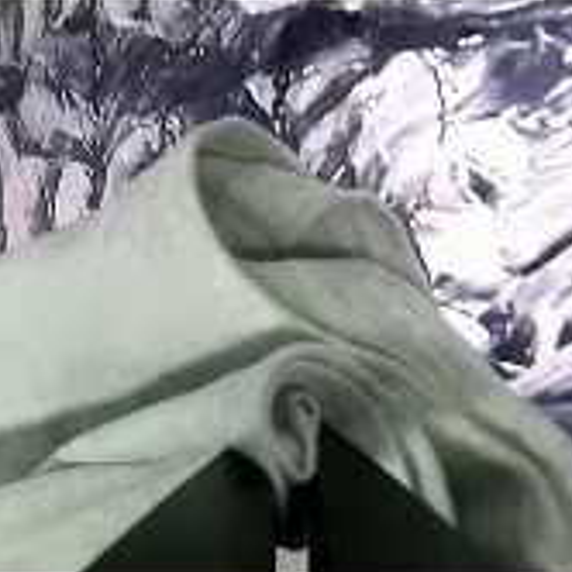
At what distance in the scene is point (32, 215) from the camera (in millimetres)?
256

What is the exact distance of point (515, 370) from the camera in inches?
7.42

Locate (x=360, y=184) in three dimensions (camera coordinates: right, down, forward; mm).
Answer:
(18, -25, 195)

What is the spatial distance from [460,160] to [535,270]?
0.099 feet

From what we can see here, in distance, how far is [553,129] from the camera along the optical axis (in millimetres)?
170

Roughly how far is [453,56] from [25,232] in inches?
5.98

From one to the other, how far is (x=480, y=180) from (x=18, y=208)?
0.500 feet

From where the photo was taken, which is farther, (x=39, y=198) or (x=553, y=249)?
(x=39, y=198)

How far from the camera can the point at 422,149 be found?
0.185 meters

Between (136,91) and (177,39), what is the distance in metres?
0.020

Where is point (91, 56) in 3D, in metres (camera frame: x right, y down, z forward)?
(-0.055, -0.065, 0.226)

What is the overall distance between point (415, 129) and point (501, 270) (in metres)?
0.038

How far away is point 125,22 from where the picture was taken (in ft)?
0.713

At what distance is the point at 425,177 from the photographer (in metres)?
0.187

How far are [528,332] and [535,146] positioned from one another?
0.139 feet

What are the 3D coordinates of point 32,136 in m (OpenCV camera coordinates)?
(-0.078, -0.046, 0.246)

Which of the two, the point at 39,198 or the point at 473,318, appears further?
the point at 39,198

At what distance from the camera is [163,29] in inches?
8.35

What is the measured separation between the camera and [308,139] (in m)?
0.199

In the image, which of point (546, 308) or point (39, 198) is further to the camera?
point (39, 198)

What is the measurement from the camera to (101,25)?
222mm
